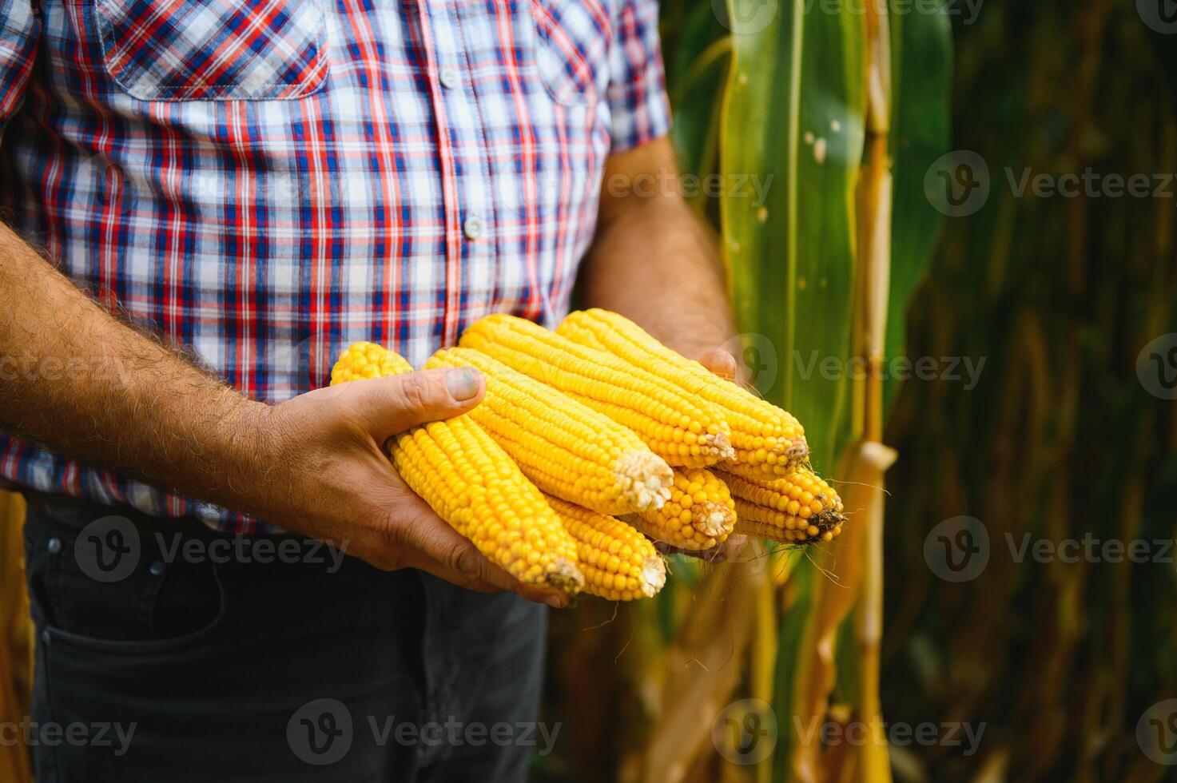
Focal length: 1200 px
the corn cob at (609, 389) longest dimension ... 0.175 m
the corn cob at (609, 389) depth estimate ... 0.733 m
